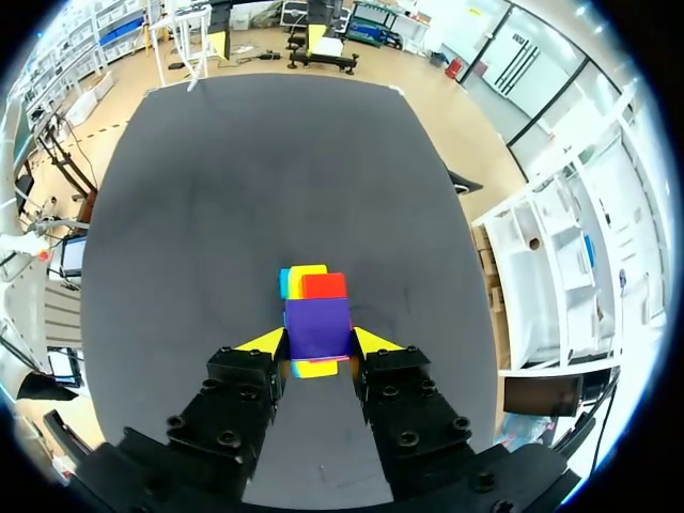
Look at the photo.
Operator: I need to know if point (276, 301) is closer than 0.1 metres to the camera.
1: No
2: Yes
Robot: 1: No
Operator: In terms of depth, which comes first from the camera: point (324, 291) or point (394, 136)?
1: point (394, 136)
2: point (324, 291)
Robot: 2: point (324, 291)
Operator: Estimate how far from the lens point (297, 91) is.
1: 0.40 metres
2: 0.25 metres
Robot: 1: 0.40 metres
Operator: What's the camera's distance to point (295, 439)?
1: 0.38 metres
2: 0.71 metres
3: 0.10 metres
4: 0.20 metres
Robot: 4: 0.20 metres
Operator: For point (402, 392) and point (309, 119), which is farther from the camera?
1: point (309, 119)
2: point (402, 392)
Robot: 1: point (309, 119)
